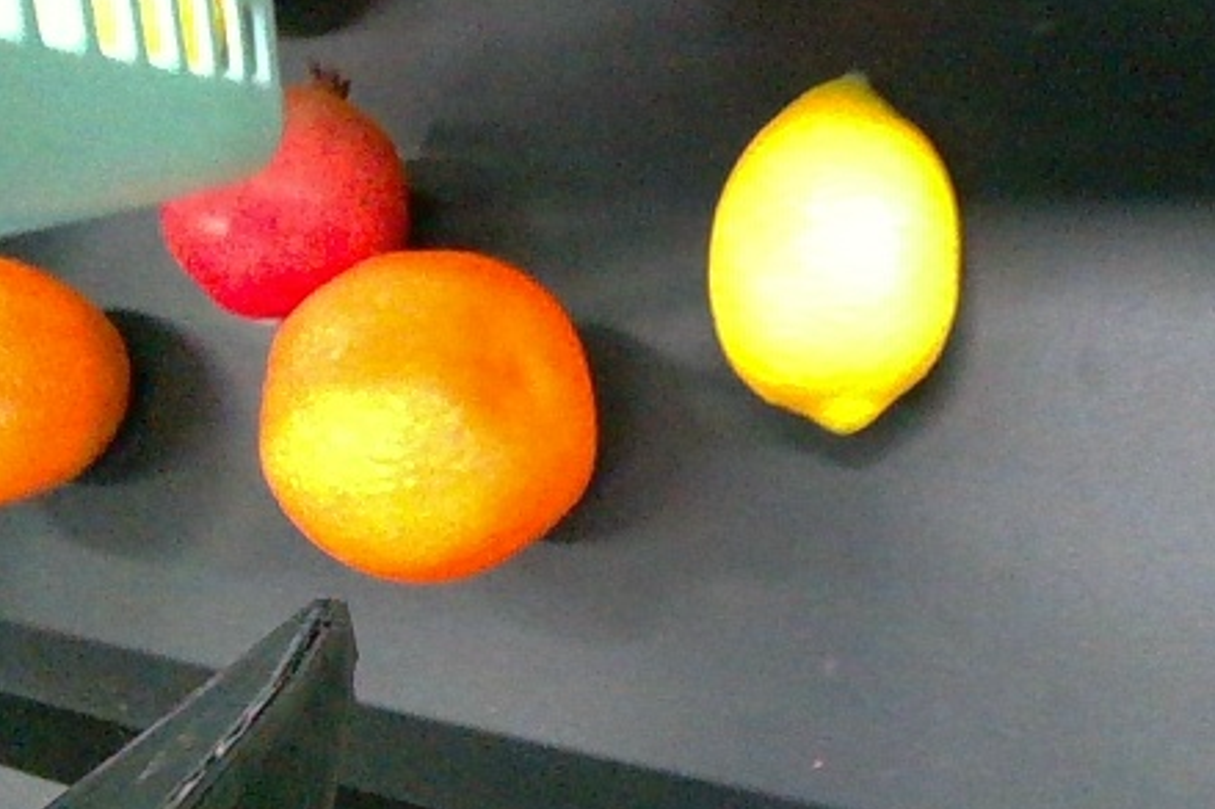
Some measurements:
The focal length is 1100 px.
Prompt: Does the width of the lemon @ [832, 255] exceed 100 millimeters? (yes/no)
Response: No

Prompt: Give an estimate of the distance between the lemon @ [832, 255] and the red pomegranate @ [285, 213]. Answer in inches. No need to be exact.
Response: About 7 inches

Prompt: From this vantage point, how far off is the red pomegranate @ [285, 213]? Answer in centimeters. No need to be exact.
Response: About 33 centimeters

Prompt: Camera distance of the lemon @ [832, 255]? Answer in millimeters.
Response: About 270 millimeters

